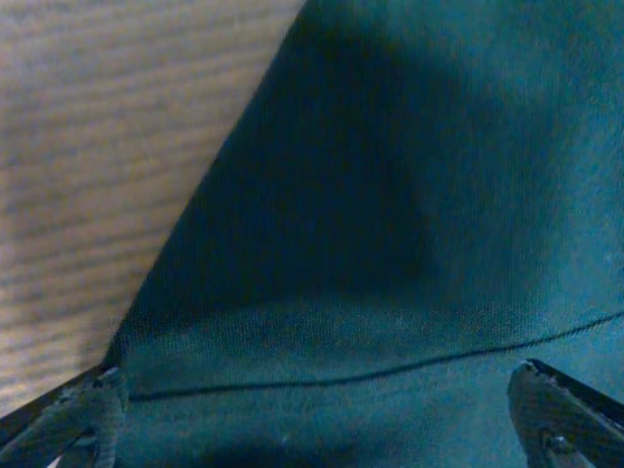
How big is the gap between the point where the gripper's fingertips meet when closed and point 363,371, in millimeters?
32

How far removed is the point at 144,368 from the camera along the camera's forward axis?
11.5 centimetres

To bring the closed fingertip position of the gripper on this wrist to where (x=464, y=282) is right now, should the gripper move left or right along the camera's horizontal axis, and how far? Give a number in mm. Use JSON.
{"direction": "right", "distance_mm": 45}

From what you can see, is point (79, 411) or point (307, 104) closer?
point (79, 411)

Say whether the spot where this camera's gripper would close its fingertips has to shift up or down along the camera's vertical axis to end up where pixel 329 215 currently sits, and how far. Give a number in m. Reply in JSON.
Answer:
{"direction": "up", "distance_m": 0.039}

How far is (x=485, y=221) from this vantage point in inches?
4.91

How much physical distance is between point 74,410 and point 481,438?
0.382 ft

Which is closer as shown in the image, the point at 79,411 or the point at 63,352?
the point at 79,411

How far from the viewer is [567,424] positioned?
0.075m

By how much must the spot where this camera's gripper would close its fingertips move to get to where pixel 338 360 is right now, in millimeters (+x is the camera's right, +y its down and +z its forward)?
(7, 3, 27)

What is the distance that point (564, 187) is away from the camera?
124 millimetres

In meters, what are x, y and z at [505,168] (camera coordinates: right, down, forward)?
(0.057, -0.019, 0.124)

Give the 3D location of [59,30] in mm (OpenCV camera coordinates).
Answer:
(-65, -53, 109)

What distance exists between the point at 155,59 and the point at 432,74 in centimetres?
7.6

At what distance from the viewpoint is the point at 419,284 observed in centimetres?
12.4

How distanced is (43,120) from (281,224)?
0.222ft

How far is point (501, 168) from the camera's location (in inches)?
4.88

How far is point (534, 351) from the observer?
129 millimetres

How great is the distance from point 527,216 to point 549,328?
1.39 inches

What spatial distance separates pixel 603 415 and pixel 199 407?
0.097m

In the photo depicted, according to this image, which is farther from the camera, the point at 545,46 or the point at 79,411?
the point at 545,46

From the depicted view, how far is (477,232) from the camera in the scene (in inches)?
4.90

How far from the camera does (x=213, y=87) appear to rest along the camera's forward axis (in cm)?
11.5

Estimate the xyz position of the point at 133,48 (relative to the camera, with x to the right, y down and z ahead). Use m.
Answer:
(-0.047, -0.049, 0.112)
